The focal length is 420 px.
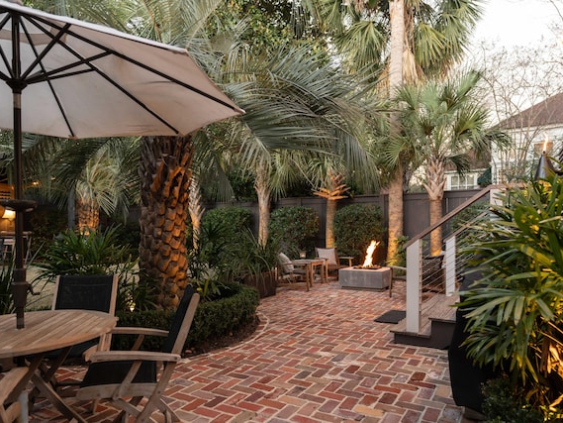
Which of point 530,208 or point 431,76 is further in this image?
point 431,76

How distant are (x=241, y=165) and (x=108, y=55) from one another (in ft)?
6.85

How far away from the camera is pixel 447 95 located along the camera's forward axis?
8.42 m

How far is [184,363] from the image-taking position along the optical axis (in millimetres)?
4274

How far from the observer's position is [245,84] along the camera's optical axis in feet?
14.6

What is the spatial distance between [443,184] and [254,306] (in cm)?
597

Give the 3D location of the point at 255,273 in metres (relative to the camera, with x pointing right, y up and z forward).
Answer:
(-0.44, -1.06, 7.20)

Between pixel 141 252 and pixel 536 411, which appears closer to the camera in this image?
pixel 536 411

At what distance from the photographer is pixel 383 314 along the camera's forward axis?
6.41m

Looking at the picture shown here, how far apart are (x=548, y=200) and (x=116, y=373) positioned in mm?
2726

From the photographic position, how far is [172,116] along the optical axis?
353 centimetres

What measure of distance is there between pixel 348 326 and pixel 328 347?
1025 millimetres

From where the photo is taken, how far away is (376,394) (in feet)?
11.5

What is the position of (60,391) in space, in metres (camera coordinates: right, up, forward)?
(-1.72, -1.41, 3.27)

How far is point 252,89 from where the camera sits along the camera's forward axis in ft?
14.7

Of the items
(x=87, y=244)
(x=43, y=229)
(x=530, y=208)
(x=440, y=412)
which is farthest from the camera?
(x=43, y=229)

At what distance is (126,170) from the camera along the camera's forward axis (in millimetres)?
6760

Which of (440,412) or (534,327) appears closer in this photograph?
(534,327)

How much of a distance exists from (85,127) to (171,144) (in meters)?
1.09

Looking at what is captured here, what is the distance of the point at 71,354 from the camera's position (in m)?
3.16

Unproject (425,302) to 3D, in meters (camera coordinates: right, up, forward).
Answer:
(2.07, -1.31, 6.15)

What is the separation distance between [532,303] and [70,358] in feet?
10.1

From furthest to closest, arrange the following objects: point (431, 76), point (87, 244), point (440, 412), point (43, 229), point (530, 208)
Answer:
point (43, 229), point (431, 76), point (87, 244), point (440, 412), point (530, 208)
